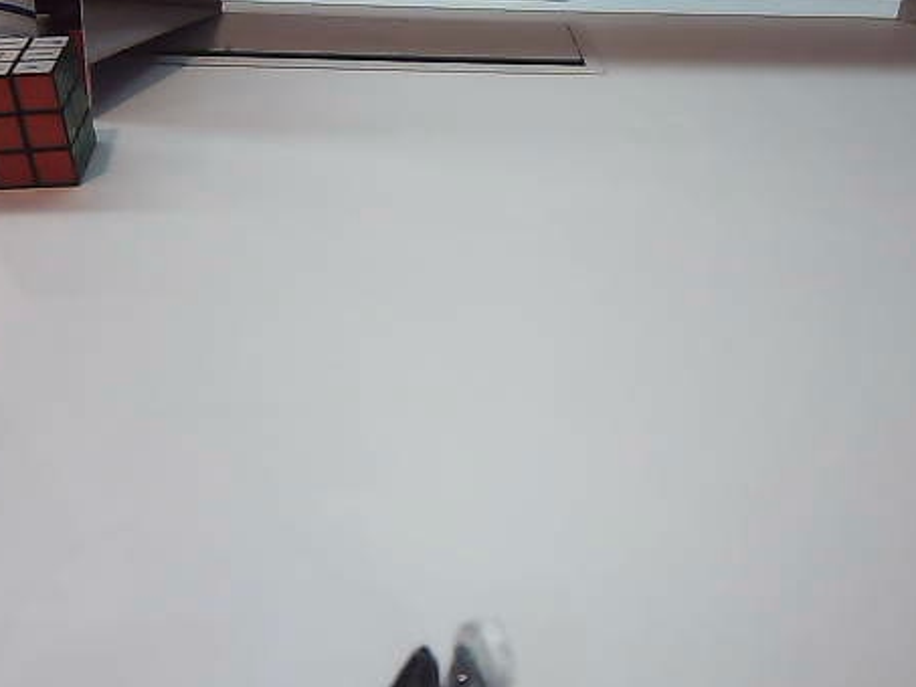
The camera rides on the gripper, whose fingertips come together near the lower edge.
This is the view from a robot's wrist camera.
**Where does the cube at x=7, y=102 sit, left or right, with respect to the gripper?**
left

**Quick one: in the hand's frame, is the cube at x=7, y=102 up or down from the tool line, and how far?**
0.065 m down

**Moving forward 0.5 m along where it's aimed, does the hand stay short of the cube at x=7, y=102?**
no

